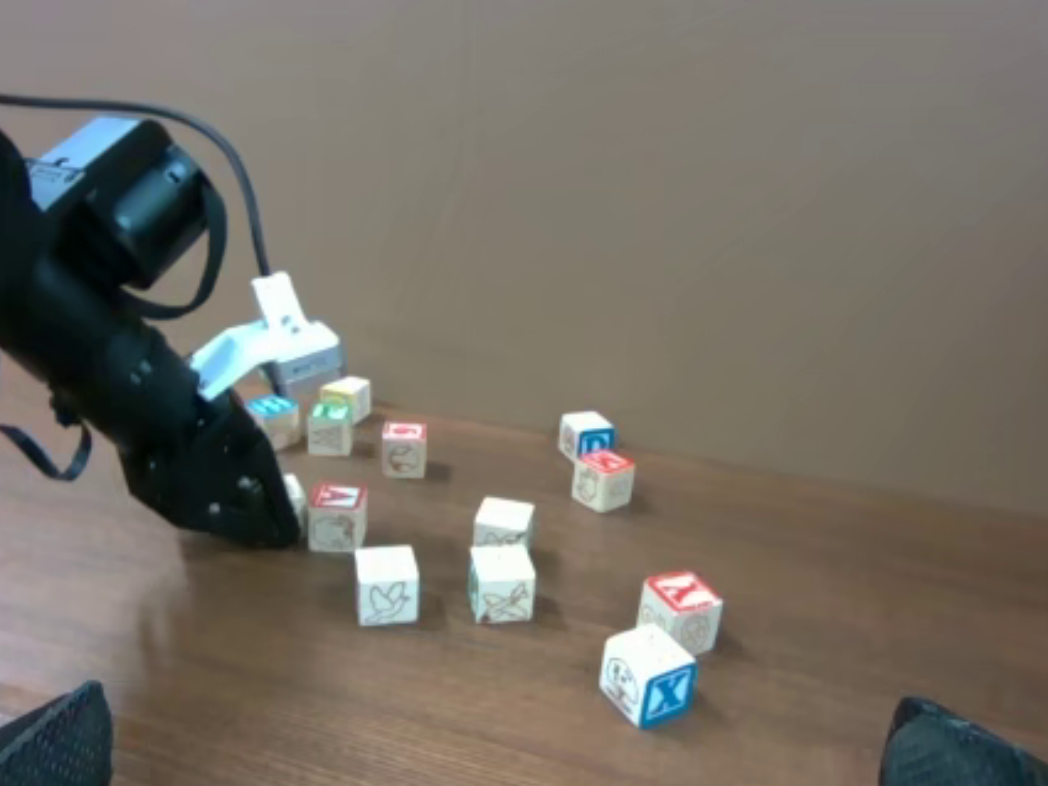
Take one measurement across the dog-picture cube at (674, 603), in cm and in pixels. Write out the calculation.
Actual span ~ 4.2 cm
Endpoints: (645, 587), (718, 627)
Span in the image = sqrt((718 - 645)**2 + (627 - 587)**2) = 83 px
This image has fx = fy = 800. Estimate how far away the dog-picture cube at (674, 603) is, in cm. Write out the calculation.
Depth = focal length * actual span / span in the image = 800 * 4.2 / 83 = 40.5 cm
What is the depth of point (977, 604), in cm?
46.6
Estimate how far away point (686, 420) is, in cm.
62.1
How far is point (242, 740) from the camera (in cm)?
33.6
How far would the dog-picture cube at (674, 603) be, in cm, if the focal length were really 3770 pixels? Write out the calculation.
Depth = focal length * actual span / span in the image = 3770 * 4.2 / 83 = 190.8 cm
